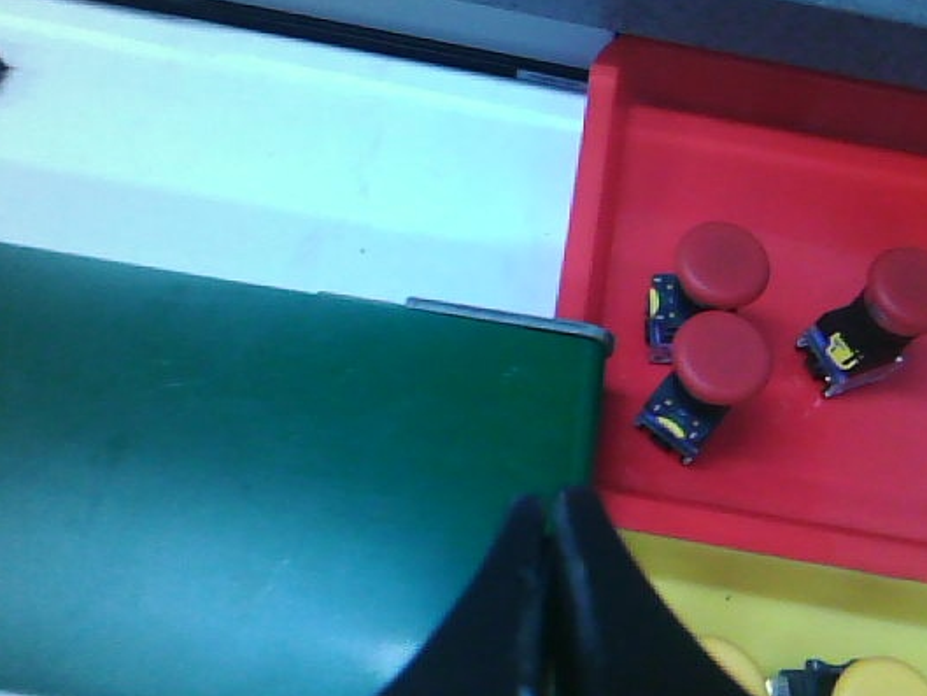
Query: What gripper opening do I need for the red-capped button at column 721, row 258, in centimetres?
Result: 3.6 cm
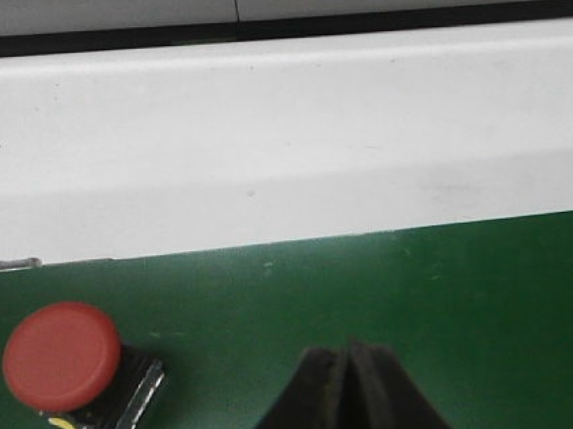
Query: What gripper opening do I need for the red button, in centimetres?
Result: 4.1 cm
